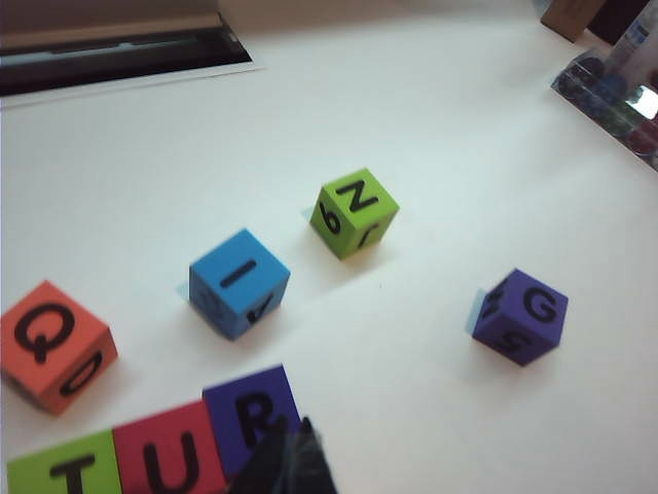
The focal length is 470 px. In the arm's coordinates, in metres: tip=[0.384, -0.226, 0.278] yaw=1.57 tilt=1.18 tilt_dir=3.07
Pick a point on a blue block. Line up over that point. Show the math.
Blue block: pixel (239, 282)
Where the gripper would land: below the image
Offset right in the image ≈ -0.026 m
Offset up in the image ≈ 0.151 m
Image right, in the arm's axes = (cos(yaw), sin(yaw)) = (cos(1.57), sin(1.57)) = (0.001, 1.000)
Image up, in the arm's axes = (-sin(yaw), cos(yaw)) = (-1.000, 0.001)
Move = offset right × image right + offset up × image up = -0.026 × (0.001, 1.000) + 0.151 × (-1.000, 0.001) = (-0.151, -0.026) m
New position = tip + move = (0.384, -0.226) + (-0.151, -0.026) = (0.233, -0.252) m
Distance to move = √((-0.151)² + (-0.026)²) = 0.153 m
Lined up already (within 0.02 m)? 0.153 ≥ 0.02, so no
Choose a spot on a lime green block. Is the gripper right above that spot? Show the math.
Lime green block: pixel (355, 210)
Where the gripper would land: below the image
Offset right in the image ≈ 0.056 m
Offset up in the image ≈ 0.233 m
Image right, in the arm's axes = (cos(yaw), sin(yaw)) = (cos(1.57), sin(1.57)) = (0.001, 1.000)
Image up, in the arm's axes = (-sin(yaw), cos(yaw)) = (-1.000, 0.001)
Move = offset right × image right + offset up × image up = 0.056 × (0.001, 1.000) + 0.233 × (-1.000, 0.001) = (-0.233, 0.056) m
New position = tip + move = (0.384, -0.226) + (-0.233, 0.056) = (0.151, -0.170) m
Distance to move = √((-0.233)² + 0.056²) = 0.240 m
Lined up (within 0.02 m)? 0.240 ≥ 0.02, so no
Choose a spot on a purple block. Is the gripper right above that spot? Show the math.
Purple block: pixel (519, 323)
Where the gripper would land: below the image
Offset right in the image ≈ 0.191 m
Offset up in the image ≈ 0.154 m
Image right, in the arm's axes = (cos(yaw), sin(yaw)) = (cos(1.57), sin(1.57)) = (0.001, 1.000)
Image up, in the arm's axes = (-sin(yaw), cos(yaw)) = (-1.000, 0.001)
Move = offset right × image right + offset up × image up = 0.191 × (0.001, 1.000) + 0.154 × (-1.000, 0.001) = (-0.154, 0.191) m
New position = tip + move = (0.384, -0.226) + (-0.154, 0.191) = (0.230, -0.035) m
Distance to move = √((-0.154)² + 0.191²) = 0.245 m
Lined up (within 0.02 m)? 0.245 ≥ 0.02, so no
